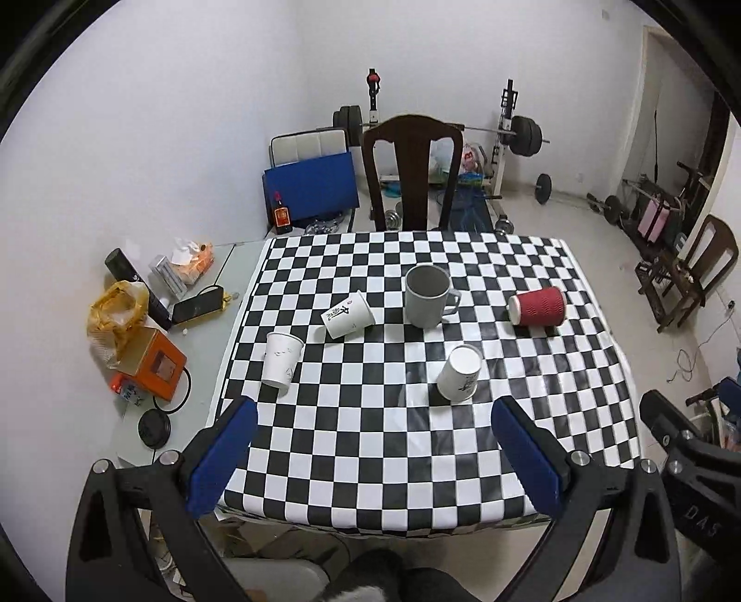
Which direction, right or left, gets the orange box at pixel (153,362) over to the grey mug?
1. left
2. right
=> 2
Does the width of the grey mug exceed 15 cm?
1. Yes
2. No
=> 2
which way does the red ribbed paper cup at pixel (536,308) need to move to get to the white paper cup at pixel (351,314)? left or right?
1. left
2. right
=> 1
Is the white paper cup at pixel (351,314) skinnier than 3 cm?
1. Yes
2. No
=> 2
